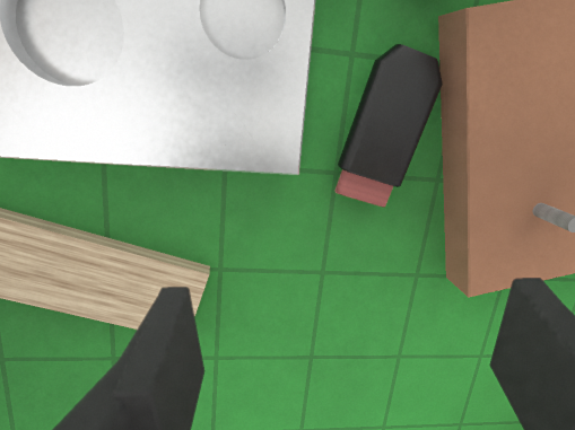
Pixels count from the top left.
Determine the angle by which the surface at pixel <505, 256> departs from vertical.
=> About 90°
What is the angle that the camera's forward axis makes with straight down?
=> About 19°
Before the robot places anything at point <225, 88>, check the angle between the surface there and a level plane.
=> About 0°
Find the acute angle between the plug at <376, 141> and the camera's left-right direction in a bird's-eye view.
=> About 72°
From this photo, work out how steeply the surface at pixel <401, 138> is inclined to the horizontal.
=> About 0°
